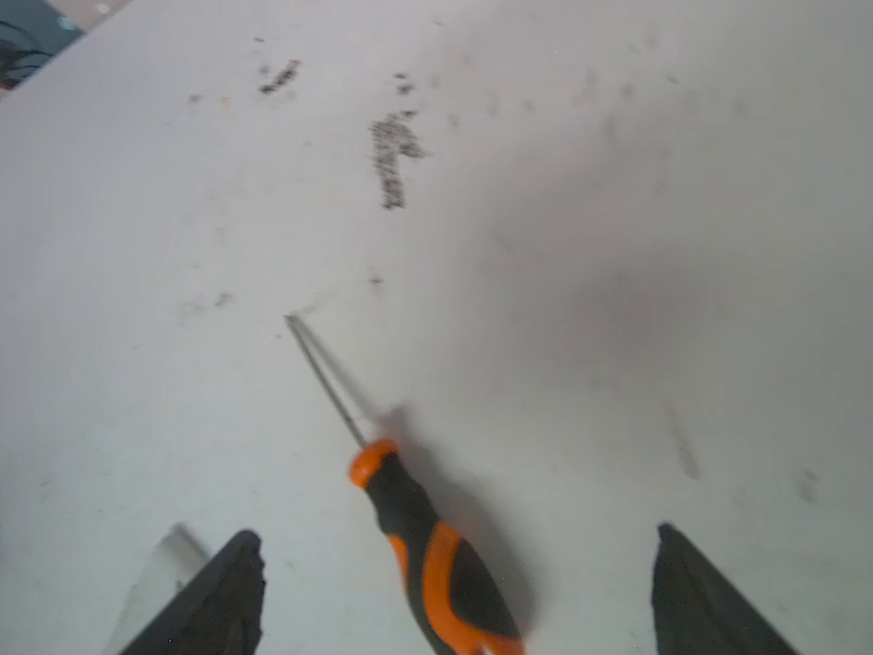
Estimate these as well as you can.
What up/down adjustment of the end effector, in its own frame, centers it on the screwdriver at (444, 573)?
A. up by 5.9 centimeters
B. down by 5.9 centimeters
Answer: B
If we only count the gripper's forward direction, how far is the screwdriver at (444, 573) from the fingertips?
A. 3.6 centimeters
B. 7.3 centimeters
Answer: A
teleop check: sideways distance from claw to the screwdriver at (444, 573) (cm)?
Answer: Left by 0.3 centimeters
